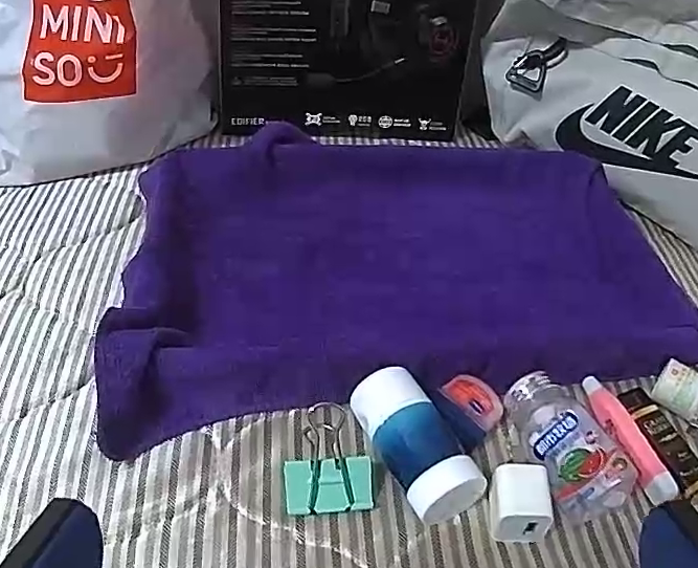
| farther object (the spot at (543, 116) | the spot at (243, 255)) | the spot at (543, 116) |
| farther object (the spot at (437, 301) | the spot at (267, 474)) | the spot at (437, 301) |
| the spot at (185, 526) camera range | 28.3 centimeters |
